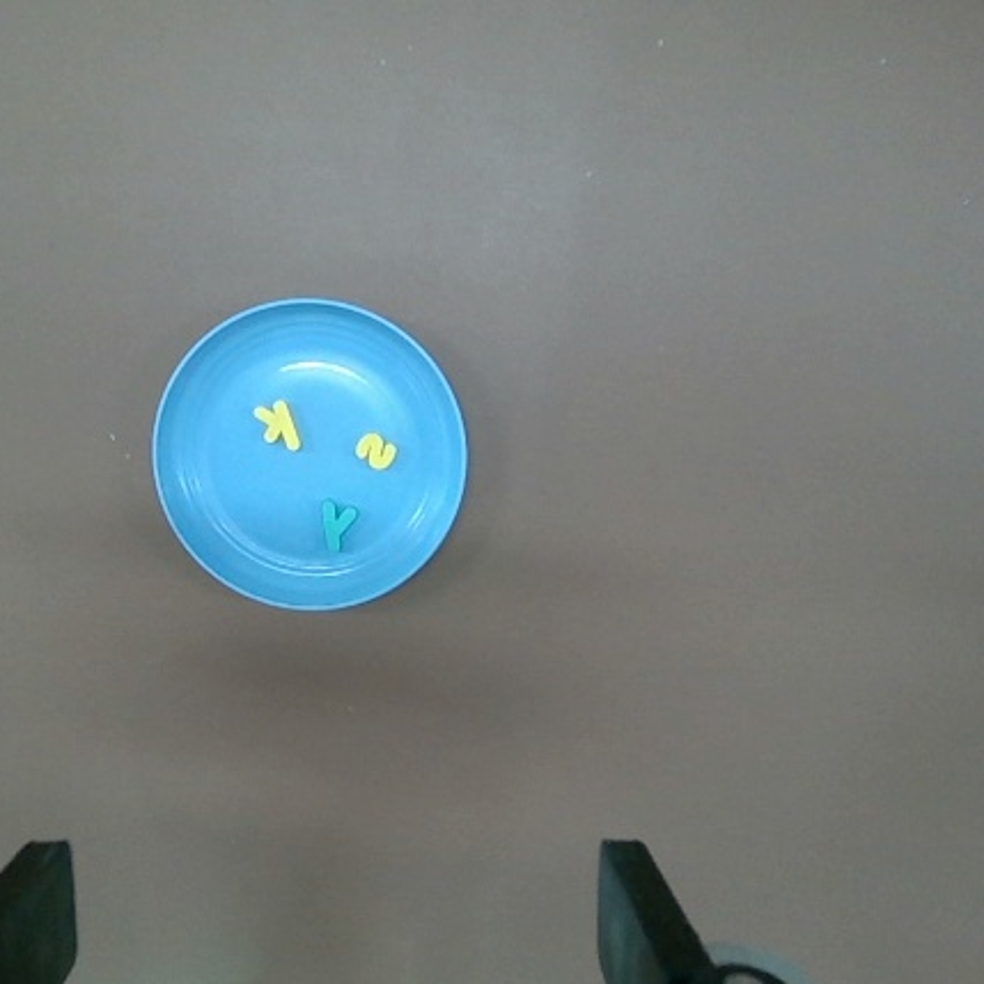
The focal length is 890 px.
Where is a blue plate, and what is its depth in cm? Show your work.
Location: (308, 432)
Edges: (154, 454), (466, 454)
Size in pixels = 466 - 154 = 312 px
True size ≈ 19.8 cm
Depth = focal length × true size / size in pixels = 890 × 19.8 / 312 = 56.5 cm
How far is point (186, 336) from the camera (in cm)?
57.4
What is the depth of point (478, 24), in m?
0.536
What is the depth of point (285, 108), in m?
0.546
